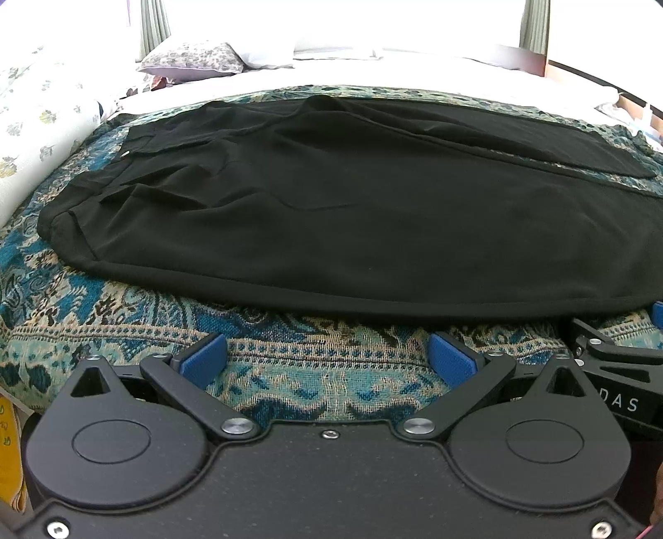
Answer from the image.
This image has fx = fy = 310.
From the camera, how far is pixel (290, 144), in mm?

298 mm

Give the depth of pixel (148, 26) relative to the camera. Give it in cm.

108.9 cm

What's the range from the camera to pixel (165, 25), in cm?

115.3 cm

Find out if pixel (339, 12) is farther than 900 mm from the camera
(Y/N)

Y

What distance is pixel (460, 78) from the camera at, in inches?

30.7 in

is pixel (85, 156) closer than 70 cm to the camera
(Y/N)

Y

